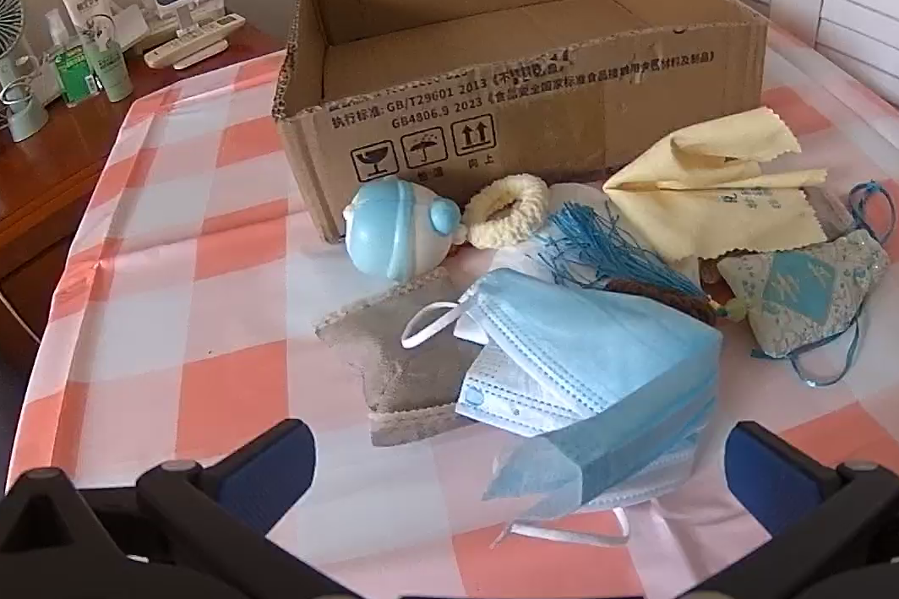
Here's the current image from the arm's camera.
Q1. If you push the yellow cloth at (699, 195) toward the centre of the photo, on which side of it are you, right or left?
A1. right

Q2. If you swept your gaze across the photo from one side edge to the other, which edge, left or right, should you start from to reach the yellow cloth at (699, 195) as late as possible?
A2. left

